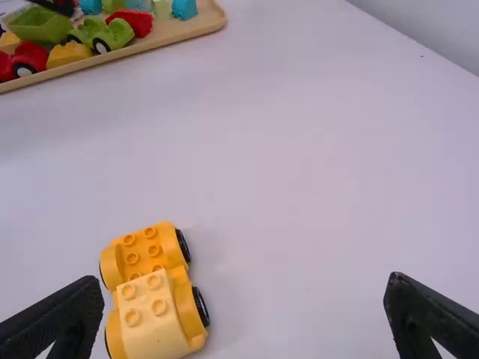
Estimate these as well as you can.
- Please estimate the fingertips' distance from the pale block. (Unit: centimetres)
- 10.1 cm
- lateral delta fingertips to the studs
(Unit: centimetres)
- left 5.4 cm
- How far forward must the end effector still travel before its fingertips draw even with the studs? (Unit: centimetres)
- 6.7 cm
